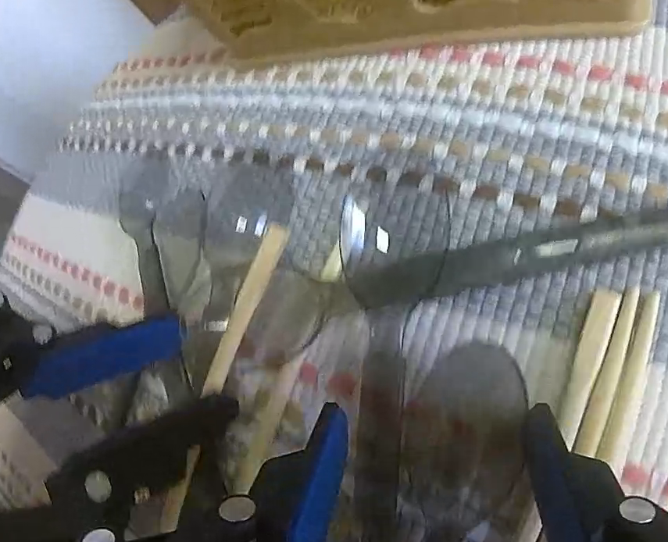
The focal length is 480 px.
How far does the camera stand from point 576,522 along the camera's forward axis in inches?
2.73

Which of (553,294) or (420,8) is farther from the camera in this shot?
(420,8)

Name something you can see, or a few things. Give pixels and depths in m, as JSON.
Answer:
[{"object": "grey spoon", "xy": [472, 397], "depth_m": 0.120}]

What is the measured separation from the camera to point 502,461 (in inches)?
4.37

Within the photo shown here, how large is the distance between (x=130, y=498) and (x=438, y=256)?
10.6 centimetres

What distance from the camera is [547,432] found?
0.096 meters

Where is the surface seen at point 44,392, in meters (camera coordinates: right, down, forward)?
(-0.086, 0.032, 0.118)

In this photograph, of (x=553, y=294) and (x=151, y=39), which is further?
(x=151, y=39)

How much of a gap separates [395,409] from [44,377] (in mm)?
102

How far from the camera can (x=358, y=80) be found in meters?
0.170

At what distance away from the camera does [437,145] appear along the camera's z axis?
14.6 cm

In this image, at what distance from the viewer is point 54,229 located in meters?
0.238

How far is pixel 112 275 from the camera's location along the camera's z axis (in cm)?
19.9

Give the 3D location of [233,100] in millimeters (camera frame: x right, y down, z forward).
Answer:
(-46, -73, 196)

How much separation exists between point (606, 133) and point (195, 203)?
0.492 ft

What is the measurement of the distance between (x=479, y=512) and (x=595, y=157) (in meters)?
0.106

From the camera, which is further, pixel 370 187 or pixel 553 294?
pixel 370 187

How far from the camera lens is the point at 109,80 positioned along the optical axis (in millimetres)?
261
